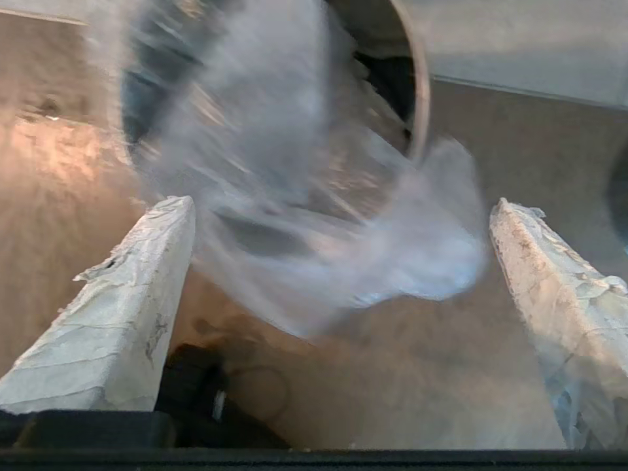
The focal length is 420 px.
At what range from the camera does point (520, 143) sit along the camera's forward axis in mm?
511

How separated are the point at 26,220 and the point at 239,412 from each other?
0.437m

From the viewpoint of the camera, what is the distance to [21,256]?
647 mm

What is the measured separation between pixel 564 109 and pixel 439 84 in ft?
0.483

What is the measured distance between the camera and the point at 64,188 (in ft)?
2.025

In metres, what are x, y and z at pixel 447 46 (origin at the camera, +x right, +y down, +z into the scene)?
(0.161, -0.229, 0.511)

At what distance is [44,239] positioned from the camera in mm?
636

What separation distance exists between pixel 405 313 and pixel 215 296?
0.269m

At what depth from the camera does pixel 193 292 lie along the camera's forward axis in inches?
24.14

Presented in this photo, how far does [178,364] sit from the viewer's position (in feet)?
1.728

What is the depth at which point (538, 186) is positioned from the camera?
514mm

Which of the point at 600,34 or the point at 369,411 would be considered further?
the point at 369,411

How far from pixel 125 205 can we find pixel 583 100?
2.007ft

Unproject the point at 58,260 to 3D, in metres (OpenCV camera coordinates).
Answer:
(-0.394, 0.038, 0.637)

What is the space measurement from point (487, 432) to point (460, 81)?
0.459 metres

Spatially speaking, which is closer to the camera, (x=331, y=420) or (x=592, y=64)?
(x=592, y=64)

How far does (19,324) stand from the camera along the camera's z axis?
0.667 meters

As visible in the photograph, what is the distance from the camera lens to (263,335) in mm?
601

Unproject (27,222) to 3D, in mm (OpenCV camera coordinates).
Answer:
(-441, -21, 636)

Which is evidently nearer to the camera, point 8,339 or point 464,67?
point 464,67

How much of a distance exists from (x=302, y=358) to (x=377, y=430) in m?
0.147
